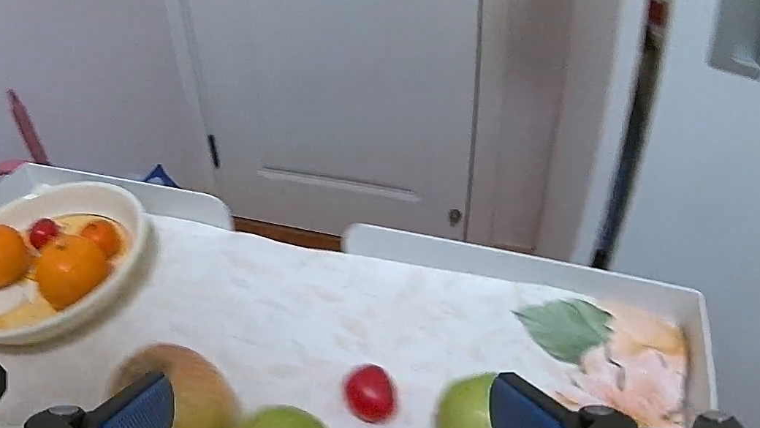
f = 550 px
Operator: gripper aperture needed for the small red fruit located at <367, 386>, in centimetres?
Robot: 2.9
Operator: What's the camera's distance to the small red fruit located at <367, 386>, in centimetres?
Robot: 30.9
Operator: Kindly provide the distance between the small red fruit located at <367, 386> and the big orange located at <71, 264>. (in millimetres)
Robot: 234
